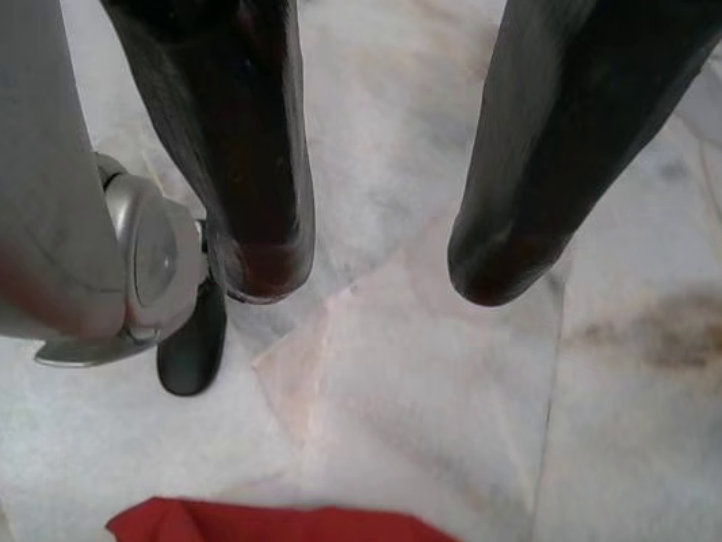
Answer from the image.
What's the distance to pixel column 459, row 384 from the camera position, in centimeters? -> It's roughly 61 centimeters from the lens.
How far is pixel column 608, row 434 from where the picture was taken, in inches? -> Roughly 24 inches.
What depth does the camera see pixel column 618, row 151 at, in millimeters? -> Pixel column 618, row 151 sits about 62 millimeters away.
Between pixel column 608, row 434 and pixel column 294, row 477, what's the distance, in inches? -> Looks like 14 inches.
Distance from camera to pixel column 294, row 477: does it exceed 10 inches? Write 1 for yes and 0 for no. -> 1
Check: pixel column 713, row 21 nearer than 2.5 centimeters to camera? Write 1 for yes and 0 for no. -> 0
